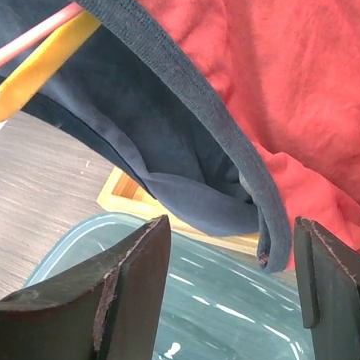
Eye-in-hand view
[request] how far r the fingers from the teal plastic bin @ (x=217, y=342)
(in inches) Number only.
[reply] 13
